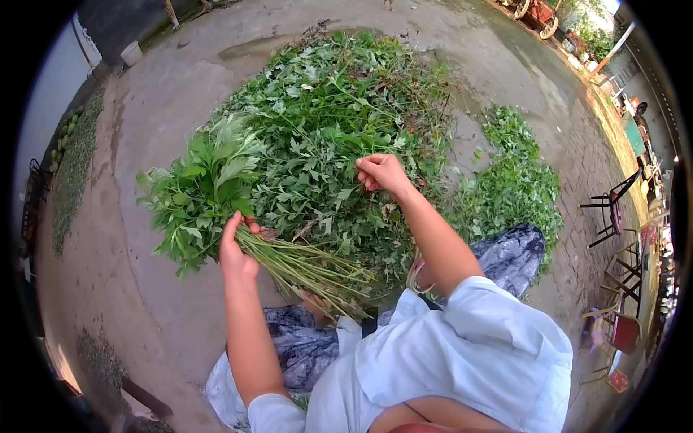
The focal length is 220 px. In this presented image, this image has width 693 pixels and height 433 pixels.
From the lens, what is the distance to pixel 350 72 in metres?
0.536

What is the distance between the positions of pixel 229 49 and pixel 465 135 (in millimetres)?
1608

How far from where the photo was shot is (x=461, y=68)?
3.589 feet

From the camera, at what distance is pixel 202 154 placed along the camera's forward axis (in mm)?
257

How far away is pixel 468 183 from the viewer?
85.4 centimetres

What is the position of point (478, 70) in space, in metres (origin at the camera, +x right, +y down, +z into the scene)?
(0.873, -0.965, 1.099)

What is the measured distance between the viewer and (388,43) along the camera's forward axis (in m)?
0.628

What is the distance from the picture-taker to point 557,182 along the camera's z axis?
90.6 centimetres

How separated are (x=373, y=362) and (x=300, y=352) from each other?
0.652ft

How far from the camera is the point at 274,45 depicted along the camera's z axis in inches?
40.54

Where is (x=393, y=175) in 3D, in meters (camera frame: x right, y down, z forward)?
(0.076, -0.065, 0.392)

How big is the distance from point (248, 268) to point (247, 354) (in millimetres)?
144

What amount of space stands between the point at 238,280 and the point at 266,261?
0.054m

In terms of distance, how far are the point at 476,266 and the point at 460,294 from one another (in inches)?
3.00

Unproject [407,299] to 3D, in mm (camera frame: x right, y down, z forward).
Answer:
(111, 173, 403)

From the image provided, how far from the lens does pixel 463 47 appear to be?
1141 mm

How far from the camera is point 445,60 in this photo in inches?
43.35

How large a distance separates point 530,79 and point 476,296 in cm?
204.4
